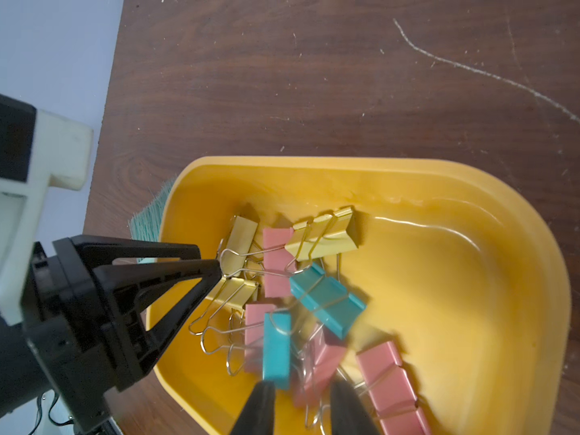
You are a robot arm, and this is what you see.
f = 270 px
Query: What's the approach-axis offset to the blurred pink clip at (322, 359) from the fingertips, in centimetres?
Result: 7.0
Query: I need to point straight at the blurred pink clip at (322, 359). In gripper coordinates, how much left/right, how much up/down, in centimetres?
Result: right 2.2, then down 6.0
